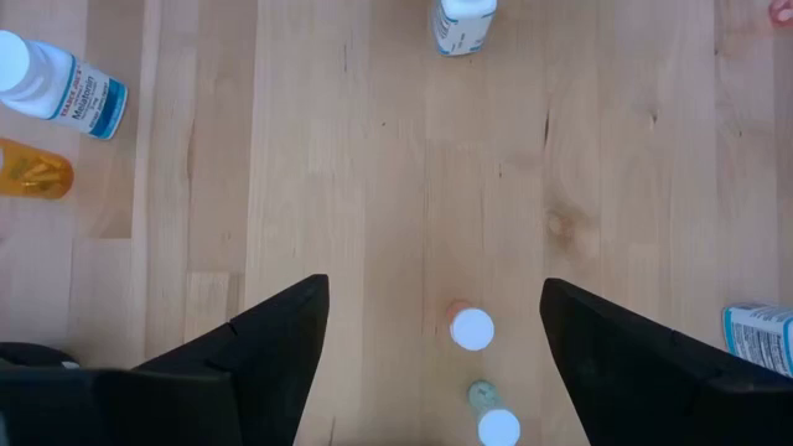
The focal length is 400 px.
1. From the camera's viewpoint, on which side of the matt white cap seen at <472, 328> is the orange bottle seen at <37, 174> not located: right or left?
right
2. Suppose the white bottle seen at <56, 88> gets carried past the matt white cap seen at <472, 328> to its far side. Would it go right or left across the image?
right
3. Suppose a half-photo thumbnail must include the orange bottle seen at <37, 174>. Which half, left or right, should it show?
left
